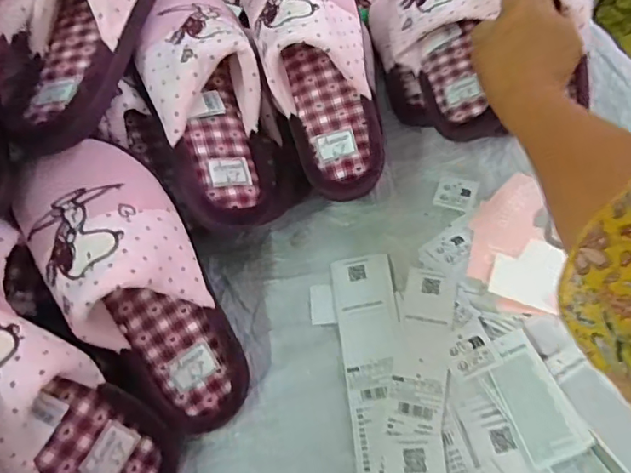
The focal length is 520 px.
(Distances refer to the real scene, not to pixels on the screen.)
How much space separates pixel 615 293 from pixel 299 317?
0.866ft

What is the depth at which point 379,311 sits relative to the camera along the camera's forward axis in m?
0.452

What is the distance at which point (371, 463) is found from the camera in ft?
1.278

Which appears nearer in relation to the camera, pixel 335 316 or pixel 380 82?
pixel 335 316

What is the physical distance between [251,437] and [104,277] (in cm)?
16.5

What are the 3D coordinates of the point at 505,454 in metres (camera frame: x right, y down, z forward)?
(0.136, 0.155, 0.377)

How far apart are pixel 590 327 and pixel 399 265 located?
20.4cm

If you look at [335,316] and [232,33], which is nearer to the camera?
[232,33]

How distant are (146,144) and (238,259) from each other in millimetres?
134

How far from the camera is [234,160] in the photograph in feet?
1.444

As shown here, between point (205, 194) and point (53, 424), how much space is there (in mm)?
184

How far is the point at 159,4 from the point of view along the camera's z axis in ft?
1.426

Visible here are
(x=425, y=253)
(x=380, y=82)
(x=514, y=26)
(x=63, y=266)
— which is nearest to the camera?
(x=63, y=266)

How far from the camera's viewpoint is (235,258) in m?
0.505

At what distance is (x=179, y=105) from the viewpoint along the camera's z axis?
41.0cm

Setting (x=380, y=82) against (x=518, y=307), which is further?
(x=380, y=82)

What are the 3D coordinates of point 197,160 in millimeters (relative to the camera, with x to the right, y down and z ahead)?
(-93, -61, 420)

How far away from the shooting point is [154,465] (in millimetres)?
391

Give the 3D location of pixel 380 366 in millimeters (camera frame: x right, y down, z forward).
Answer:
(53, 104, 426)

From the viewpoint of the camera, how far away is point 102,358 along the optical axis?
40.4cm

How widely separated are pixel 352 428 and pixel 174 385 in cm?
13.8

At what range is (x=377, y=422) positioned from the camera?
0.402 m

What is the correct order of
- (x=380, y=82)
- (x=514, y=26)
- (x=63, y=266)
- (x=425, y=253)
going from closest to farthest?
(x=63, y=266) < (x=514, y=26) < (x=425, y=253) < (x=380, y=82)
